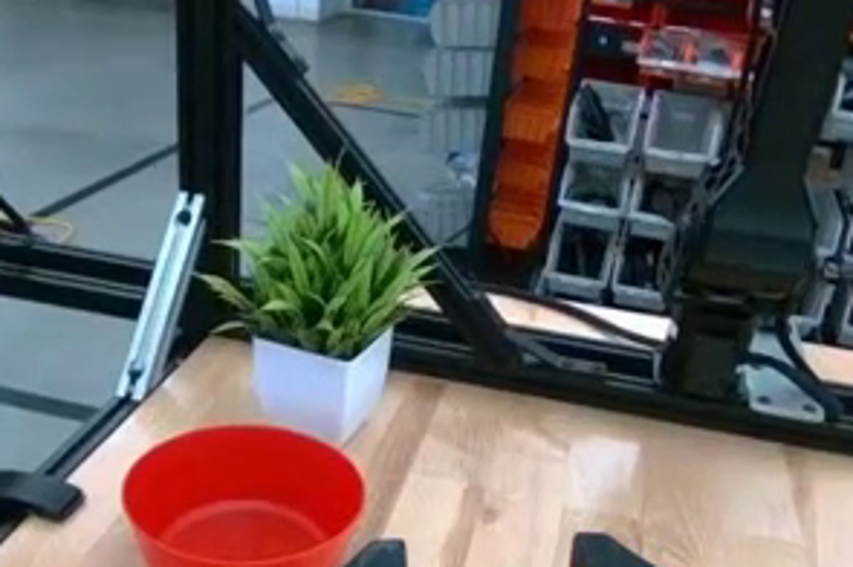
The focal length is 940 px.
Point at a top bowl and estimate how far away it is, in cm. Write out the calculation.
Location: (247, 493)
Opposite edges: (134, 523), (357, 523)
Span in pixels = 357 - 134 = 223 px
Actual span ~ 11.2 cm
Distance from the camera = focal length * actual span / span in pixels = 940 * 11.2 / 223 = 47.2 cm
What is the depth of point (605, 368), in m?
0.670
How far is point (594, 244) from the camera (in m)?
2.266
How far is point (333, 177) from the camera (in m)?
0.532
